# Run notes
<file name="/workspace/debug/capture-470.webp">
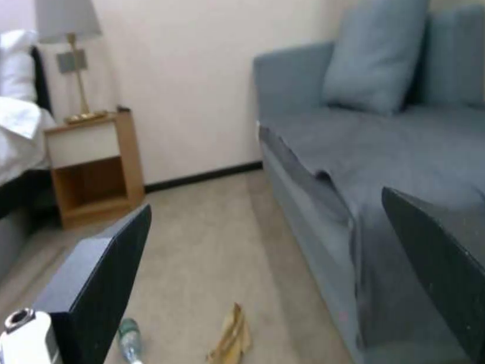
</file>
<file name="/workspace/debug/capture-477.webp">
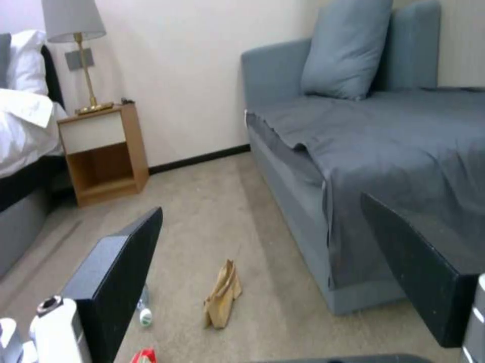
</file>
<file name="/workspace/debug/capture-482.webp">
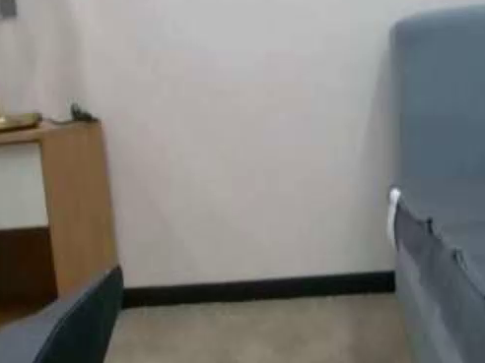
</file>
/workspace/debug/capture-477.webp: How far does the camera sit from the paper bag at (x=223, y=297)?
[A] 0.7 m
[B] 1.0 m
A
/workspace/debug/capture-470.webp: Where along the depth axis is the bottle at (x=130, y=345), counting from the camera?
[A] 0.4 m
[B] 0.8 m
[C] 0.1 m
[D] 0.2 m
B
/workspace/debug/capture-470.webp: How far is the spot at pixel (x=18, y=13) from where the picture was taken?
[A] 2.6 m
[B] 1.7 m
B
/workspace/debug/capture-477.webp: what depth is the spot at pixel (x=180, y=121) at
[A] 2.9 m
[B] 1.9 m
B
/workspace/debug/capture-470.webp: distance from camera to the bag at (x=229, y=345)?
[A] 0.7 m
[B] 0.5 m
A
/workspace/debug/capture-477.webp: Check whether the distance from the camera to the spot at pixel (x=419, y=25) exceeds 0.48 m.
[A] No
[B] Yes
B
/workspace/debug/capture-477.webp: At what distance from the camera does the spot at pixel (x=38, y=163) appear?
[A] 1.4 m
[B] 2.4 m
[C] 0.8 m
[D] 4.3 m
A
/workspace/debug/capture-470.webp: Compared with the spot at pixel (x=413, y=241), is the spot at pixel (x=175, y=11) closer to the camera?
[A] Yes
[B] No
B
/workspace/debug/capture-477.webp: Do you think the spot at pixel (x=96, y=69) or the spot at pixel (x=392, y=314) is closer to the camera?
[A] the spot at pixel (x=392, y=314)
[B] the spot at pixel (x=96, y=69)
A
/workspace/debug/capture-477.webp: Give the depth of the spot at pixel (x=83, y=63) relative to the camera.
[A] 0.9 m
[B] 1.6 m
B
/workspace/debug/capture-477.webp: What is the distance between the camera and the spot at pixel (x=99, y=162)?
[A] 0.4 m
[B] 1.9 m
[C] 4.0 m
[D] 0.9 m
B
